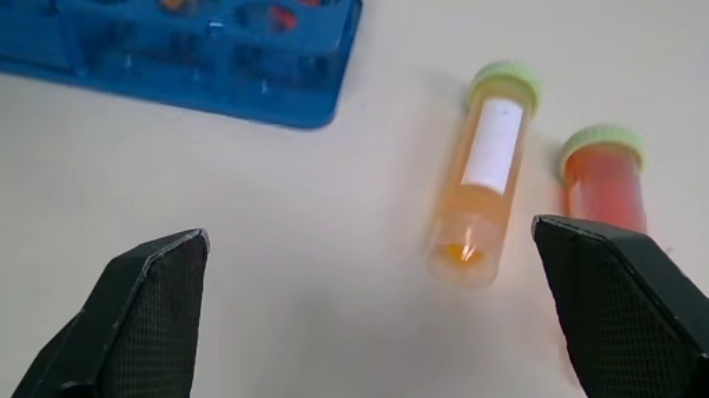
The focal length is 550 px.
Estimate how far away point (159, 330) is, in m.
0.08
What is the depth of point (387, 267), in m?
0.22
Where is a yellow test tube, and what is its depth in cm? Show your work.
Location: (470, 220)
Opposite edges: (450, 164), (516, 180)
Size in the image = √((516 − 450)² + (180 − 164)²) = 68 px
Actual size ≈ 2.8 cm
Distance from the camera = focal length × actual size / size in the image = 550 × 2.8 / 68 = 22.6 cm
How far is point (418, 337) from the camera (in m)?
0.20
